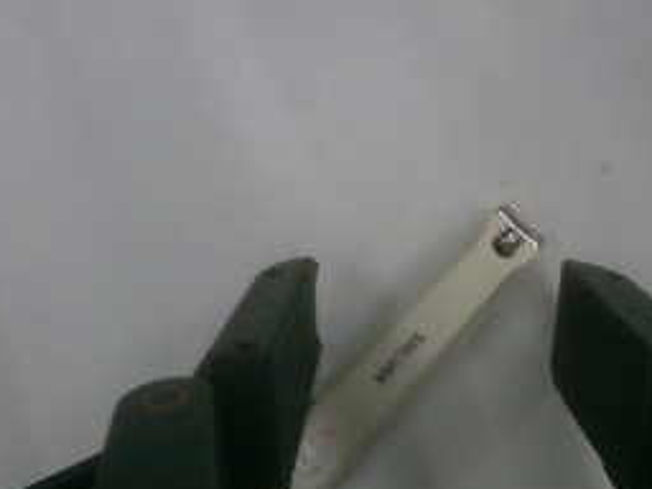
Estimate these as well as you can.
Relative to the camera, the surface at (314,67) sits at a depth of 121 millimetres.
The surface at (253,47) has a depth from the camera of 124 millimetres.
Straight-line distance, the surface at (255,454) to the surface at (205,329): 52 millimetres.
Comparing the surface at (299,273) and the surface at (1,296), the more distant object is the surface at (1,296).
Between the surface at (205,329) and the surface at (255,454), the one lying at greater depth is the surface at (205,329).
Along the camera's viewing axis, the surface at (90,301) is 121 millimetres out.
